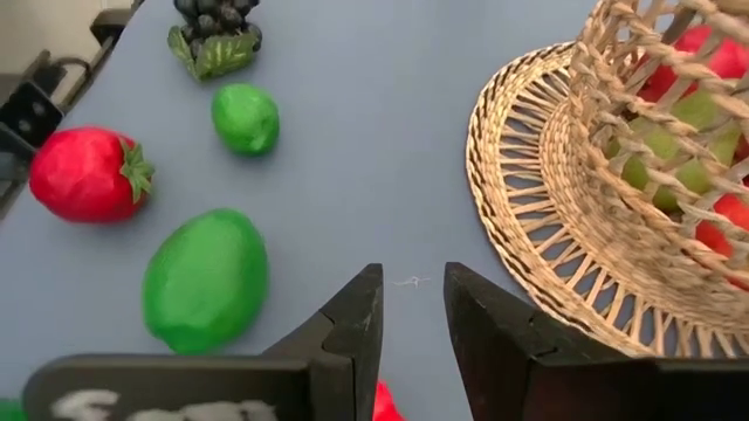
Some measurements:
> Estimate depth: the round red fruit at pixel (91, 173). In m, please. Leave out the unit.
0.232
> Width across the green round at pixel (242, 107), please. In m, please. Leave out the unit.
0.050
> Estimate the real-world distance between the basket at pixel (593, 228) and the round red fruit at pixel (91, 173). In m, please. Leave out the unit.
0.356
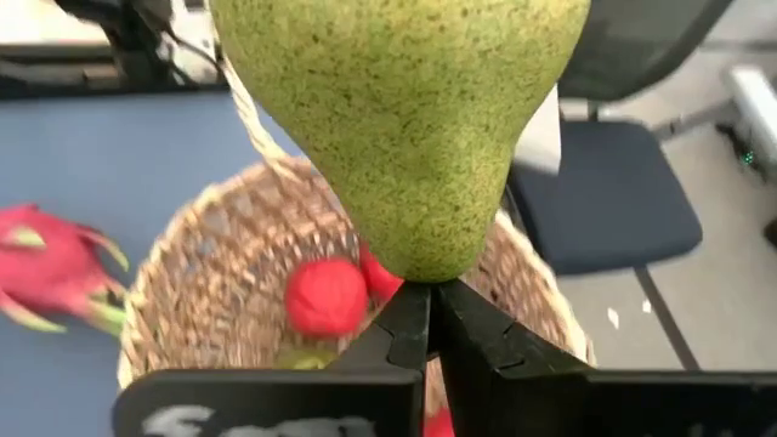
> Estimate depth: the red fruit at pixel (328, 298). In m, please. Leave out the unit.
0.342
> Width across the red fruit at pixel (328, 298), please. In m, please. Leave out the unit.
0.073
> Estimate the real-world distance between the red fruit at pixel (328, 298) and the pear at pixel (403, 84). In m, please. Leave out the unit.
0.296
